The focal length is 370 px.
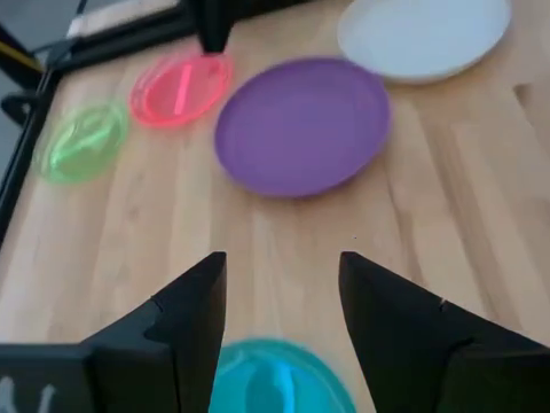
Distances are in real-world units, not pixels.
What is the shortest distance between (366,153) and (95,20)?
0.62 m

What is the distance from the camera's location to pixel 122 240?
1.398ft

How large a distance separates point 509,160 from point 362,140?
136 mm

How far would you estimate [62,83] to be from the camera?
62.9 cm

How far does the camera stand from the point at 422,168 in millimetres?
380

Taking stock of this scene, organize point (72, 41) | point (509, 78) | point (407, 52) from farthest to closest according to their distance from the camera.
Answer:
point (72, 41), point (407, 52), point (509, 78)

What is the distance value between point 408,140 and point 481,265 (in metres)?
0.15

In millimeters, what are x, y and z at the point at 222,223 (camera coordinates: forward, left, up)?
(404, 58, -18)

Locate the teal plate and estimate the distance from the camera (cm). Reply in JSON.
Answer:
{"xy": [275, 375], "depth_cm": 31.5}

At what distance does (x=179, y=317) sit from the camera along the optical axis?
0.214 feet

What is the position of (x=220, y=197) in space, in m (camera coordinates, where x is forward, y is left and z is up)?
(0.422, 0.063, 0.010)

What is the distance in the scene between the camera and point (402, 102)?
42.7 cm

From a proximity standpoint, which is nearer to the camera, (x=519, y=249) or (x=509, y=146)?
(x=519, y=249)

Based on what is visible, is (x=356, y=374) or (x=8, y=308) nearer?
(x=356, y=374)

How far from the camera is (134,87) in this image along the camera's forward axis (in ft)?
1.86

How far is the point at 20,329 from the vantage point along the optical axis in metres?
0.40

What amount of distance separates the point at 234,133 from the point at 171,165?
0.306 ft

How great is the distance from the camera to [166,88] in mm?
540
